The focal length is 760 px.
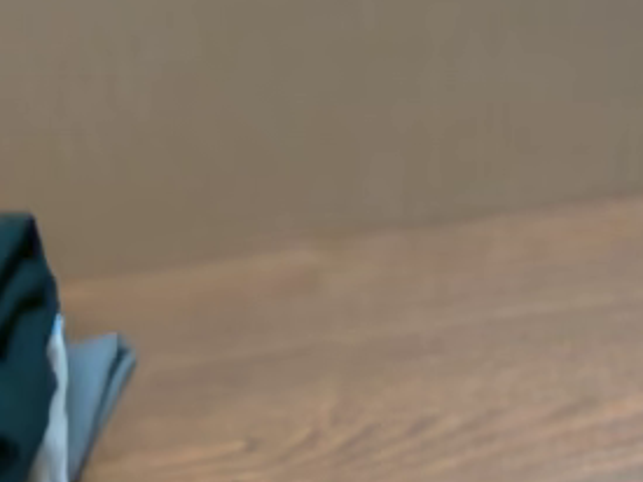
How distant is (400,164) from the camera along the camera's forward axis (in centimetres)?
59.9

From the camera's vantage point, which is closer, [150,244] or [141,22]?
[141,22]

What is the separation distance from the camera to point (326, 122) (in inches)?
23.05

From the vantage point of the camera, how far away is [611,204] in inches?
23.33

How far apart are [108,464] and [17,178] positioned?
0.979 ft

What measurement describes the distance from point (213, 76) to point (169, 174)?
88 millimetres

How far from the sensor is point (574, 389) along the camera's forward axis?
0.40m

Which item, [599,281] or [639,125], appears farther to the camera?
[639,125]

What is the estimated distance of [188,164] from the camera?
605 millimetres

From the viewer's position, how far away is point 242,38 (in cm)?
55.9

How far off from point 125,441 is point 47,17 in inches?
12.44

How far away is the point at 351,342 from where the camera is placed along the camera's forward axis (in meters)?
0.48

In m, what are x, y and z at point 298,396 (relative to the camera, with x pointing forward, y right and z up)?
(0.434, -0.013, -0.090)

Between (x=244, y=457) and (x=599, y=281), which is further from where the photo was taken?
(x=599, y=281)

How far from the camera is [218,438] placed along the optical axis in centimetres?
41.2

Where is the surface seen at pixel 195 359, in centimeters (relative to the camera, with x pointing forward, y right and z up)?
(49.5, -8.3, -7.8)

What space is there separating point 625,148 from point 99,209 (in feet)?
1.37
